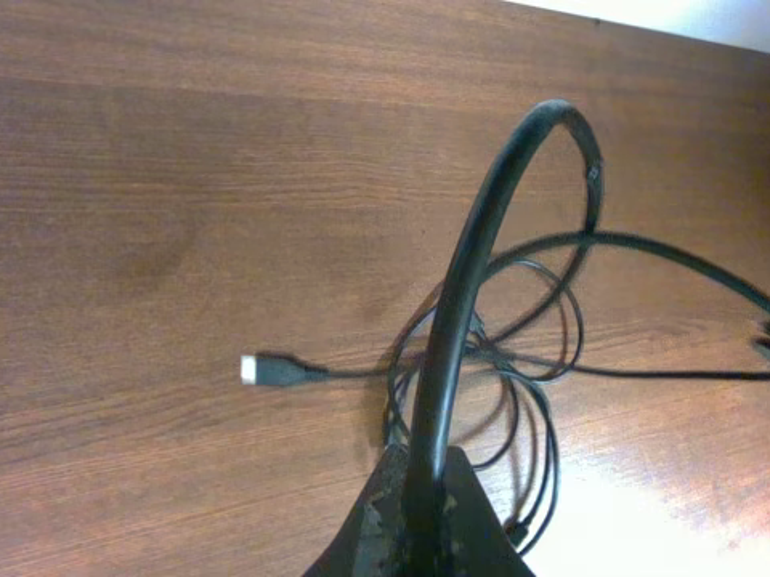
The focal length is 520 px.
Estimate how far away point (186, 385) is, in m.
0.389
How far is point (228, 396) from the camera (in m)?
0.399
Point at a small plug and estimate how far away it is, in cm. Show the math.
Location: (267, 369)
Endpoints: (241, 369), (324, 369)
Size in pixels = 324 - 241 = 83 px
Physical size: about 6.5 cm
Distance = focal length * physical size / size in pixels = 520 * 6.5 / 83 = 40.7 cm
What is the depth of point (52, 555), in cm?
33.5
